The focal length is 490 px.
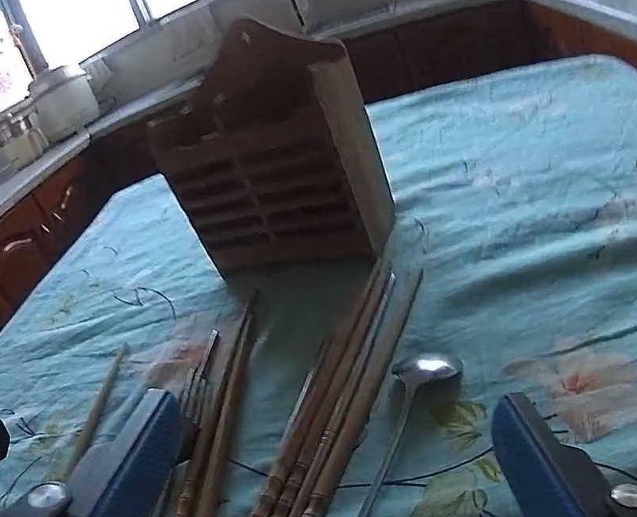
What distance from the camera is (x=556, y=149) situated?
380 mm

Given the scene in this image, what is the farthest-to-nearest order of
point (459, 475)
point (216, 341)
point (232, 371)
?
point (216, 341), point (232, 371), point (459, 475)

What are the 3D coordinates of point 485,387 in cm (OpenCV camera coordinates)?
(7.9, 6.1, 21.7)

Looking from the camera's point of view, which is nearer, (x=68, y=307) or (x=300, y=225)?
(x=300, y=225)

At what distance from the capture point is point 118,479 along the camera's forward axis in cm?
7.8

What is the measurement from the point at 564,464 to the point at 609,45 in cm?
75.7

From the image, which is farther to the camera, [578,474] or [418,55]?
[418,55]

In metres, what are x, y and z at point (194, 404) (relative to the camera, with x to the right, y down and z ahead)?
(-0.075, 0.087, 0.280)

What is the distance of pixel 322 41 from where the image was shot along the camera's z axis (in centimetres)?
32.0

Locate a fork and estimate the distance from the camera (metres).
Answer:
(197, 405), 0.278 metres

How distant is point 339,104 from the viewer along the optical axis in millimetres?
303

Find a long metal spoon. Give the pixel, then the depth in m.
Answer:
[372,500], 0.187 m

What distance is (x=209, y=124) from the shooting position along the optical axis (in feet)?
1.215

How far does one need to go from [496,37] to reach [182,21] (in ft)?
4.155

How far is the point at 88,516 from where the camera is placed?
0.217 ft

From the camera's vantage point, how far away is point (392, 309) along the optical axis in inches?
11.42

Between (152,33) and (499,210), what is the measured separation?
1.953 meters

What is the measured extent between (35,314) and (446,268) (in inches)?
18.01

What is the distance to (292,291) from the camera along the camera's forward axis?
346 mm
